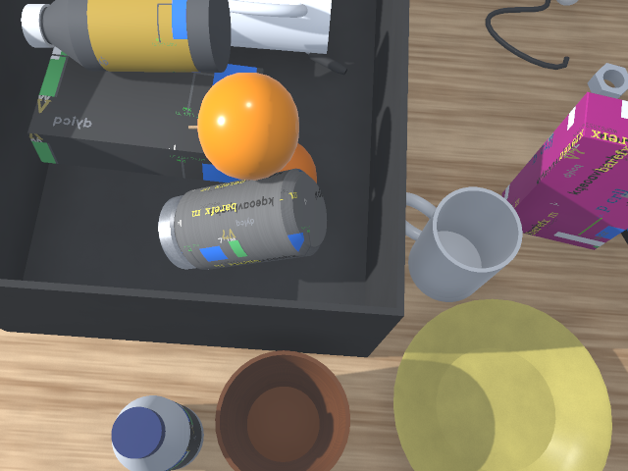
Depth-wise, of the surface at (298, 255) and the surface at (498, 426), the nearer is the surface at (298, 255).
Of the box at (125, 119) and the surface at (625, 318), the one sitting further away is the surface at (625, 318).
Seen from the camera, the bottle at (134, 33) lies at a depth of 41.3 cm.
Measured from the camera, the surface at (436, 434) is 49.7 cm away.
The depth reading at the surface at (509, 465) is 49.4 cm.
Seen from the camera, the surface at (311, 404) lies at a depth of 50.3 cm.
